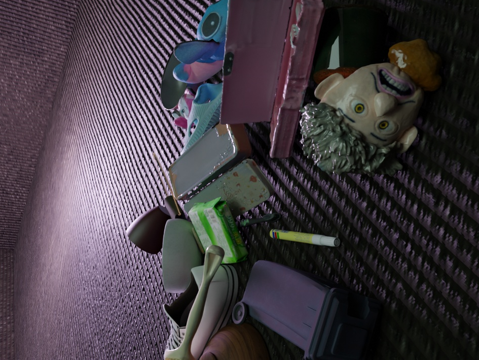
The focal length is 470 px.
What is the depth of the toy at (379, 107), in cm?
51.2
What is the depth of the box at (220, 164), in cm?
80.3
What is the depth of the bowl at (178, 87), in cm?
101.8
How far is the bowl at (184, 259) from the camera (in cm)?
85.7
